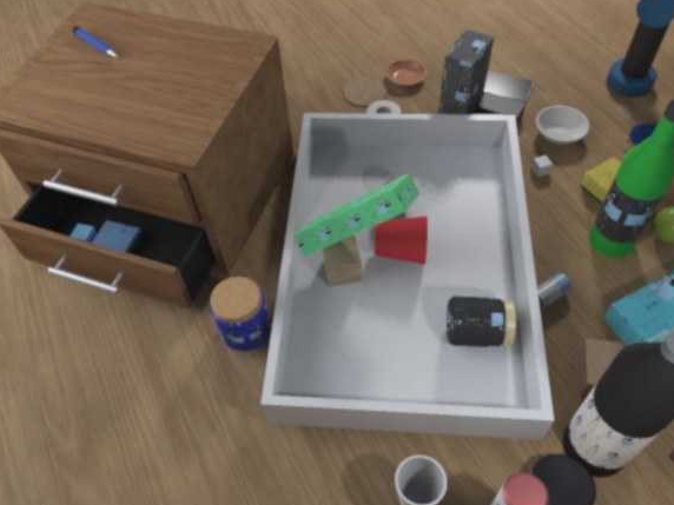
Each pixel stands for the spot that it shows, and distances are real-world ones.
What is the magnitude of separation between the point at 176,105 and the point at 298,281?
35.2 cm

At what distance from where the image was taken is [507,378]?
970 mm

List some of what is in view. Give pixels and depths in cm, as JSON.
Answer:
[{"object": "box", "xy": [500, 106], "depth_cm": 127.6}, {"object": "block", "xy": [343, 263], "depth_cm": 104.0}]

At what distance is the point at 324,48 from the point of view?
4.830 ft

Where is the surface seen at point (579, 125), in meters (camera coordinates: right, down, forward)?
(0.477, -0.251, 1.266)

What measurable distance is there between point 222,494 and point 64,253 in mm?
477

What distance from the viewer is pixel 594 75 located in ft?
4.505

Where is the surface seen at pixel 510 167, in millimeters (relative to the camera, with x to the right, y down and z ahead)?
(313, -153, 1152)

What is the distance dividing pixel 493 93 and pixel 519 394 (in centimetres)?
64.0

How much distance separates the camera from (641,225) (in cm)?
102.8

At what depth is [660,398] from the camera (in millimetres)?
685

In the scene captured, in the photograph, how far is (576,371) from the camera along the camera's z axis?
38.41 inches

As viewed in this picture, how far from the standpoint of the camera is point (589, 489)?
839 millimetres

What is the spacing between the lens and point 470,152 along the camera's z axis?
1.253 metres

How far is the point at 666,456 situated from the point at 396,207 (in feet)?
1.691
